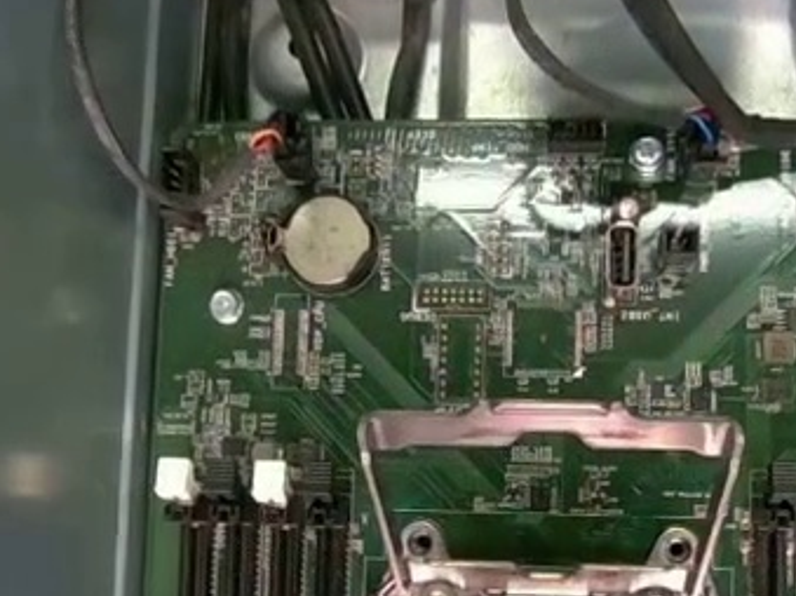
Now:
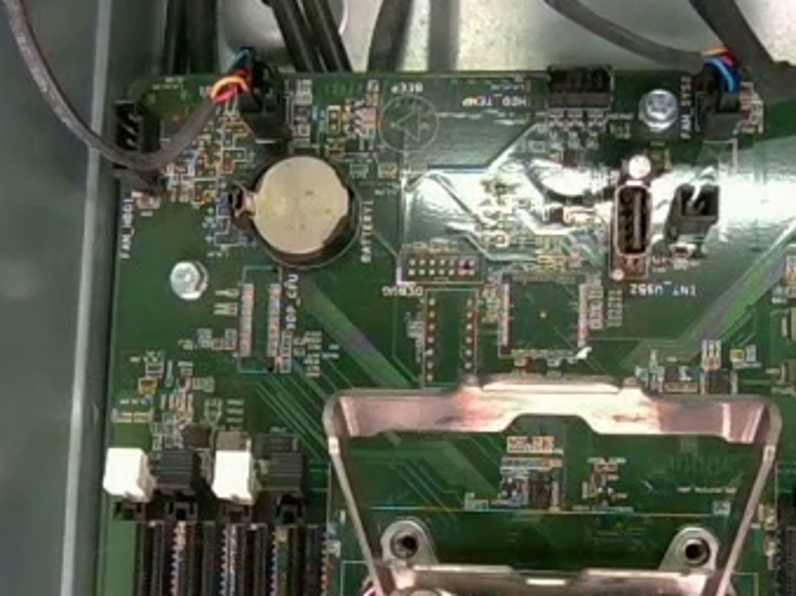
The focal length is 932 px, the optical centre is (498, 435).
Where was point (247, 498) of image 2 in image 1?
[282, 502]
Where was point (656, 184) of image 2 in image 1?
[643, 222]
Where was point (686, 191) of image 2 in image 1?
[670, 229]
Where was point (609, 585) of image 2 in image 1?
[602, 578]
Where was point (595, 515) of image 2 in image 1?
[589, 516]
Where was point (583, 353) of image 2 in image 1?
[579, 372]
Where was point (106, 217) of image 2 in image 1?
[152, 249]
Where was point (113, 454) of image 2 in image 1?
[163, 463]
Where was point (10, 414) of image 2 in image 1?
[75, 428]
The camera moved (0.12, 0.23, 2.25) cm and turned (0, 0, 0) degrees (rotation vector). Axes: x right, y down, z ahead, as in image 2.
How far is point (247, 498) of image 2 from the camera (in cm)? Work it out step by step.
Match in image 1: (282, 502)
Lens distortion: small
Corrected for the turn = (282, 502) rotated by (0, 0, 0) degrees = (282, 502)
Shift in x = 282 - 247 = 35 px
Pixels from centre = 282 - 498 = -216 px
Depth = (focal length · move right - pixels from centre · move ahead) / shift = (932 · 0.12 - (-216) · 2.25) / 35 = (111.84 - (-486)) / 35 = 597.84 / 35 = 17.1 cm
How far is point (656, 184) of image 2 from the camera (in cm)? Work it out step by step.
Match in image 1: (643, 222)
Lens distortion: small
Corrected for the turn = (643, 222) rotated by (0, 0, 0) degrees = (643, 222)
Shift in y = 222 - 184 = 38 px
Pixels from centre = 222 - 435 = -213 px
Depth = (focal length · move down - pixels from centre · move ahead) / shift = (932 · 0.23 - (-213) · 2.25) / 38 = (214.36 - (-479.25)) / 38 = 693.61 / 38 = 18.3 cm
